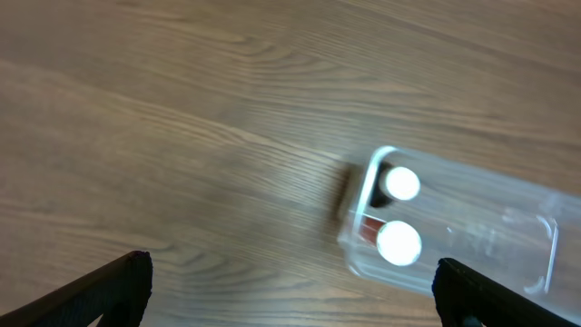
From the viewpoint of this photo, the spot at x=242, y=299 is 36 centimeters away.
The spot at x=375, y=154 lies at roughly 39 centimeters from the camera.
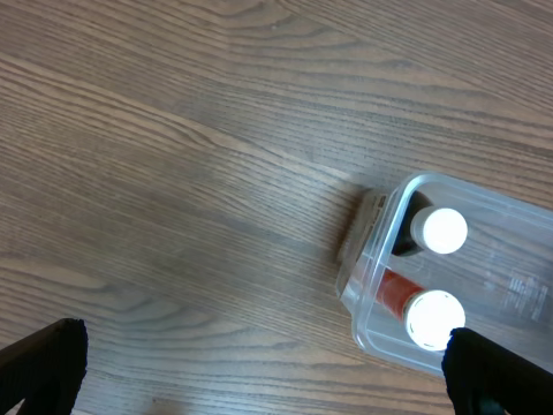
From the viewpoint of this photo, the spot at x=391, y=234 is 26 centimeters away.
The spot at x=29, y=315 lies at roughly 32 centimeters from the camera.
